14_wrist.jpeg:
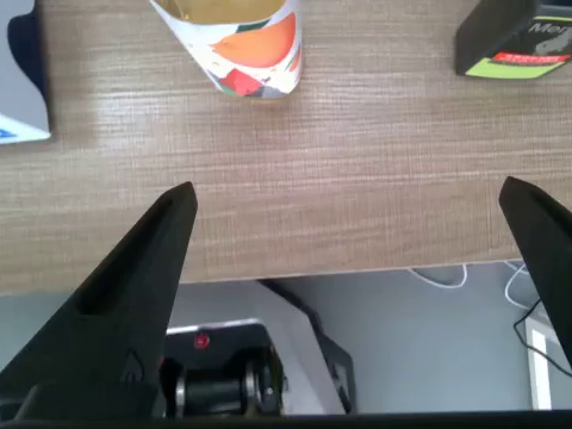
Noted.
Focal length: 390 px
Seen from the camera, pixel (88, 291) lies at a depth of 80 millimetres.
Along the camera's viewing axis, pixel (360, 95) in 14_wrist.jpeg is 272 millimetres out.
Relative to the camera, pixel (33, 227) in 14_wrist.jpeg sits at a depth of 290 millimetres.
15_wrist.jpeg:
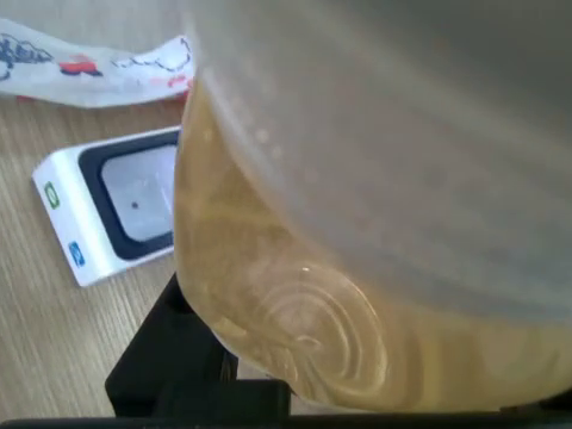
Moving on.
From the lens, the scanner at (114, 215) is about 279 millimetres away.
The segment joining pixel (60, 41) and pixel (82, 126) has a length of 75 millimetres.
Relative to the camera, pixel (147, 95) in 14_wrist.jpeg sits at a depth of 282 millimetres.
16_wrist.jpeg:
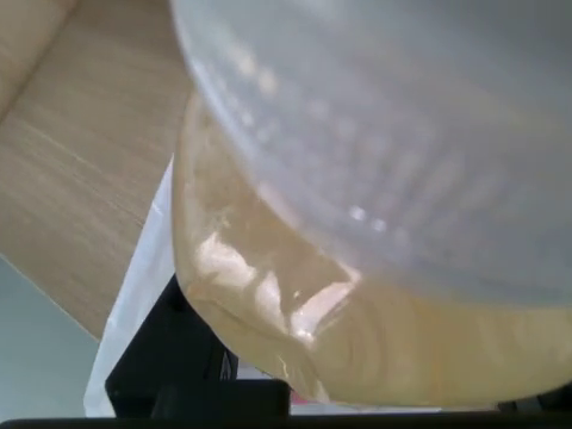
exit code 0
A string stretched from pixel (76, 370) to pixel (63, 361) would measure 60 millimetres.
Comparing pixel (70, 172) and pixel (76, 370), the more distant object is pixel (76, 370).
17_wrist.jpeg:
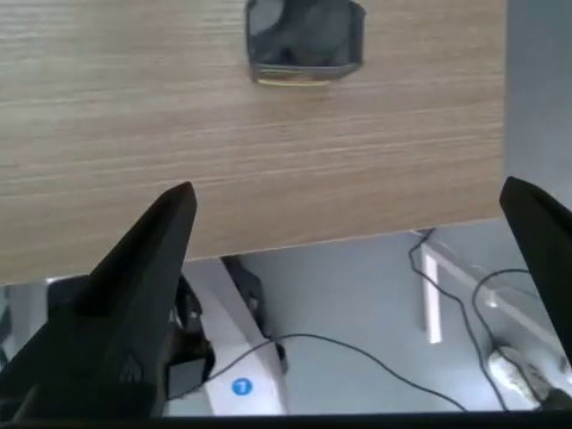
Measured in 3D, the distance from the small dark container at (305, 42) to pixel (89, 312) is 160 millimetres.
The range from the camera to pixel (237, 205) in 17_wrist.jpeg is 320 millimetres.
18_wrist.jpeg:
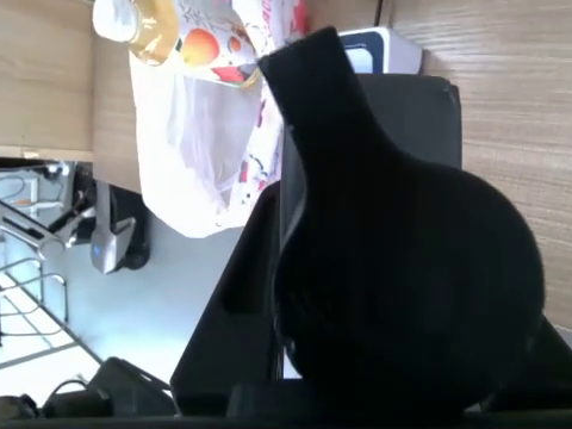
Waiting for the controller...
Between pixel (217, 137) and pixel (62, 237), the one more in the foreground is pixel (217, 137).
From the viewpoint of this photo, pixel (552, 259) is 281 millimetres away.
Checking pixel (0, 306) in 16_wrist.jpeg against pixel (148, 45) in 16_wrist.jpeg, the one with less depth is pixel (148, 45) in 16_wrist.jpeg.
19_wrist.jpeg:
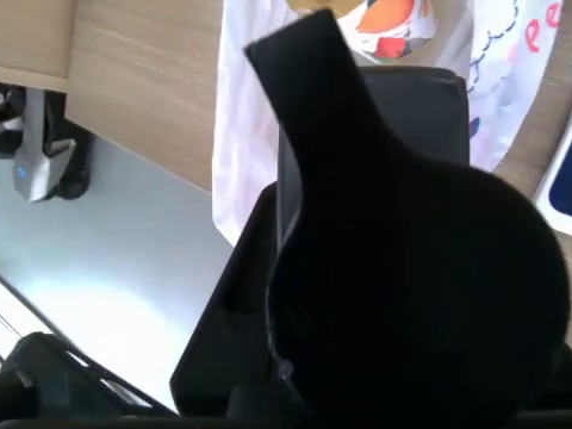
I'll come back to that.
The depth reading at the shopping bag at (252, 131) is 298 millimetres.
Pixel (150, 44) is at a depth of 478 millimetres.
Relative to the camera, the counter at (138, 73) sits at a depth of 495 millimetres.
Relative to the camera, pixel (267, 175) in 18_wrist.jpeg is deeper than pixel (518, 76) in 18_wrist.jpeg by 117 millimetres.
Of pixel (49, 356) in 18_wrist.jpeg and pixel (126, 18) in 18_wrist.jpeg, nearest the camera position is pixel (126, 18) in 18_wrist.jpeg.
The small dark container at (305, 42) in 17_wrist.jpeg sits 190 millimetres from the camera.
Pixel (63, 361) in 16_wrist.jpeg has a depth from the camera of 1273 millimetres.
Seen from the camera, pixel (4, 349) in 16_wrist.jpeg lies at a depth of 1359 millimetres.
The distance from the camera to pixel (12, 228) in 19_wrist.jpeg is 2231 millimetres.
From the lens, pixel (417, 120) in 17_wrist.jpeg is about 317 millimetres away.
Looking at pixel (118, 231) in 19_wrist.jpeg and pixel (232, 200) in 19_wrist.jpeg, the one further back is pixel (118, 231) in 19_wrist.jpeg.
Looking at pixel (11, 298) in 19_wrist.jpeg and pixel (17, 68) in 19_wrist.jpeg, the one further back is pixel (11, 298) in 19_wrist.jpeg.
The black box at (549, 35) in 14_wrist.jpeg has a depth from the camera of 189 millimetres.
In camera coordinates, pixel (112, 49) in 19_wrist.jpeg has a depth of 519 millimetres.
